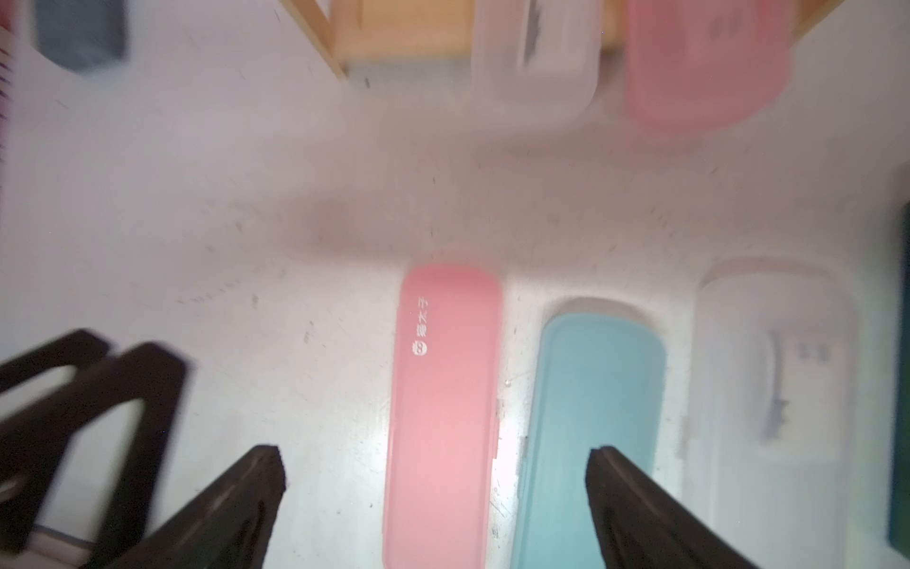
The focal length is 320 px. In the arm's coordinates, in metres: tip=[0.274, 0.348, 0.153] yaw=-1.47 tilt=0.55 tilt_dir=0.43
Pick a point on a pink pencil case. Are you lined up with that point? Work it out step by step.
Pink pencil case: pixel (443, 431)
Going straight down, the gripper lands at: (478, 371)
Error right in the picture: about -0.024 m
Error up in the picture: about -0.041 m
Picture right, in the arm's axes = (cos(yaw), sin(yaw)) = (cos(-1.47), sin(-1.47)) = (0.101, -0.995)
Picture up, in the arm's axes = (-sin(yaw), cos(yaw)) = (0.995, 0.101)
Move = error right * picture right + error up * picture up = -0.024 * (0.101, -0.995) + (-0.041) * (0.995, 0.101) = (-0.043, 0.020) m
Goal = tip + move = (0.274, 0.348) + (-0.043, 0.020) = (0.231, 0.368) m
Length of the move = sqrt((-0.043)^2 + 0.020^2) = 0.047 m
Lined up (within 0.02 m)? 0.047 >= 0.02, so no
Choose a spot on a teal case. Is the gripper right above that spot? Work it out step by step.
Teal case: pixel (598, 386)
Going straight down, the gripper lands at: (478, 371)
Error right in the picture: about 0.081 m
Error up in the picture: about -0.006 m
Picture right, in the arm's axes = (cos(yaw), sin(yaw)) = (cos(-1.47), sin(-1.47)) = (0.101, -0.995)
Picture up, in the arm's axes = (-sin(yaw), cos(yaw)) = (0.995, 0.101)
Move = error right * picture right + error up * picture up = 0.081 * (0.101, -0.995) + (-0.006) * (0.995, 0.101) = (0.002, -0.081) m
Goal = tip + move = (0.274, 0.348) + (0.002, -0.081) = (0.276, 0.267) m
Length of the move = sqrt(0.002^2 + (-0.081)^2) = 0.081 m
Lined up (within 0.02 m)? 0.081 >= 0.02, so no
